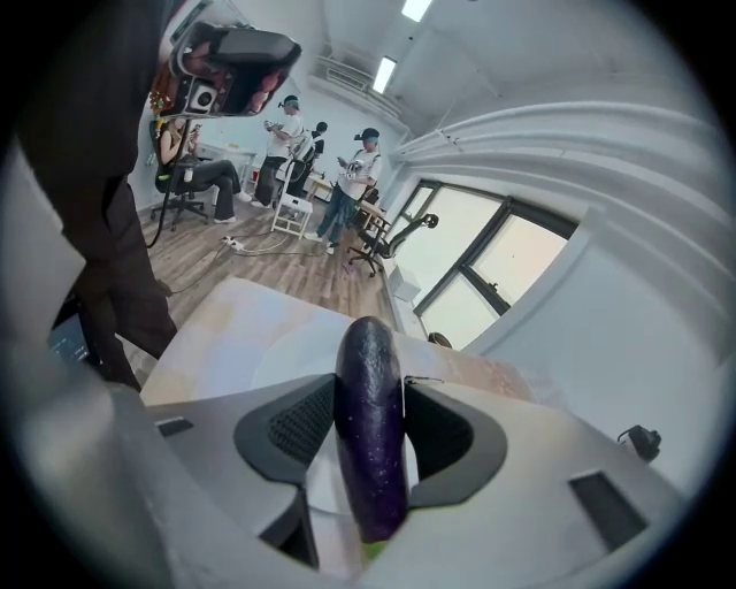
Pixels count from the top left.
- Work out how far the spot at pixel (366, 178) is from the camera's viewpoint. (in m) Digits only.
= 1.81
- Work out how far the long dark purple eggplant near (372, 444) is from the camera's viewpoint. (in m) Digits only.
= 0.07
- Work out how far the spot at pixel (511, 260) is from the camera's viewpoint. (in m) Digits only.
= 1.29
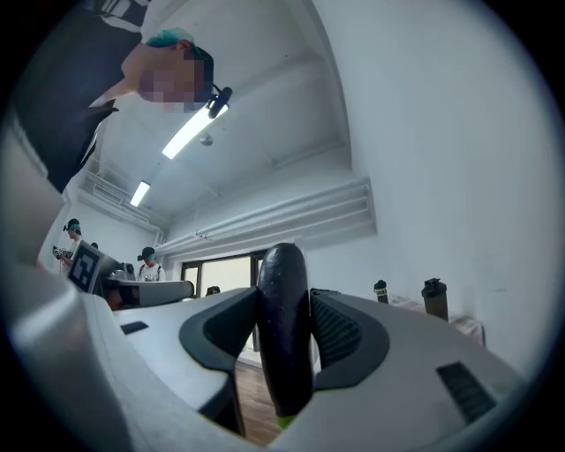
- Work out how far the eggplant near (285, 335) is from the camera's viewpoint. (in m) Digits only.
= 0.08
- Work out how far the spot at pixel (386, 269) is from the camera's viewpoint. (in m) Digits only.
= 1.27
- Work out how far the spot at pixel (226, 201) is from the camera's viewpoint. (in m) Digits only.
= 2.61
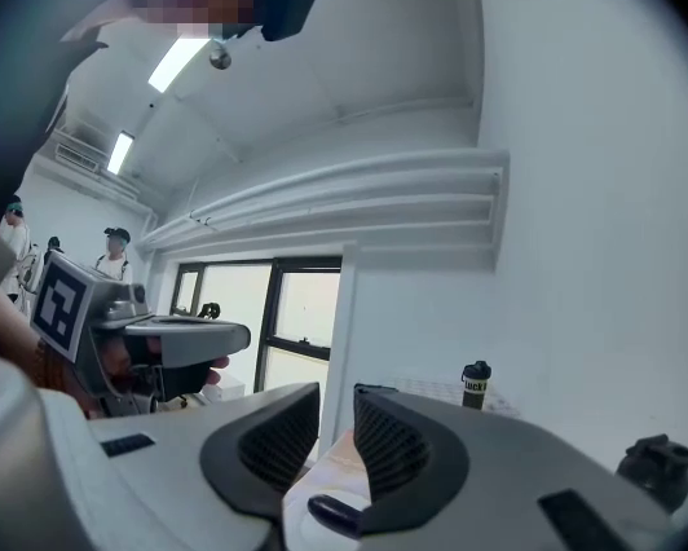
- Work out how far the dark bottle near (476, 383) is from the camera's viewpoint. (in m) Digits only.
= 0.55
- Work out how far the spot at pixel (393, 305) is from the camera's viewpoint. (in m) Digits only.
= 1.29
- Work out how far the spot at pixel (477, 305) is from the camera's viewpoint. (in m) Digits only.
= 1.09
